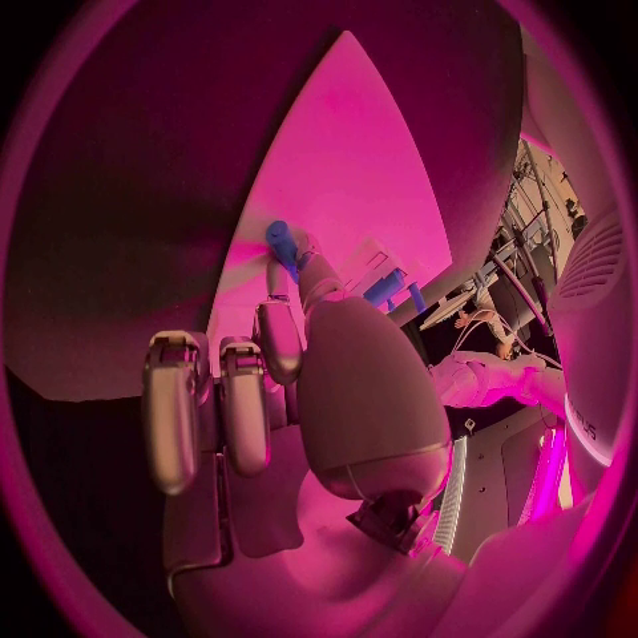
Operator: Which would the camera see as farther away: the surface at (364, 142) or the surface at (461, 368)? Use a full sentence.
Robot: Between the surface at (364, 142) and the surface at (461, 368), the object deeper in the scene is the surface at (461, 368).
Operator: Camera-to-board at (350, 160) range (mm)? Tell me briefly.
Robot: The board at (350, 160) is at a depth of 86 millimetres.
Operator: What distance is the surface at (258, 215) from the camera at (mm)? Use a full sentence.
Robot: The camera is separated from the surface at (258, 215) by 94 millimetres.
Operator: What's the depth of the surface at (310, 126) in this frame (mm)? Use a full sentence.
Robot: The range from the camera to the surface at (310, 126) is 65 millimetres.
